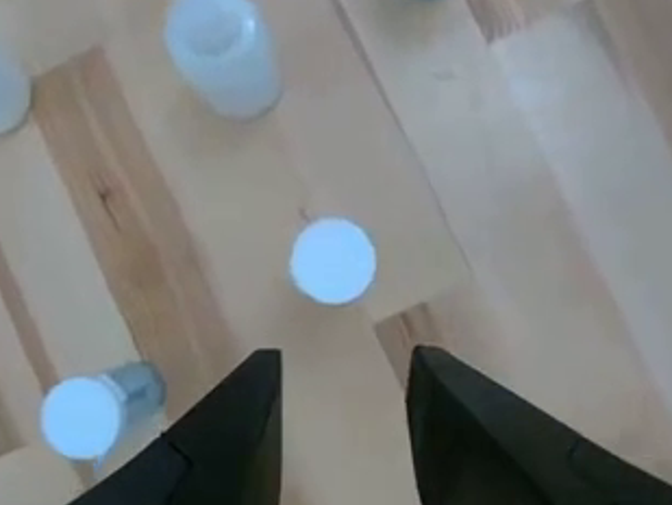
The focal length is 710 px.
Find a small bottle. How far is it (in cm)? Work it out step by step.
Pixel: (333, 264)
Endpoints: (323, 304), (344, 219)
Size in the image = sqrt((344 - 323)**2 + (304 - 219)**2) = 88 px
Actual size ~ 2.7 cm
Depth = focal length * actual size / size in the image = 710 * 2.7 / 88 = 21.8 cm
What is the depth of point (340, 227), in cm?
21.9
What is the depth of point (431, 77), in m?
0.28
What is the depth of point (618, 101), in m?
0.27
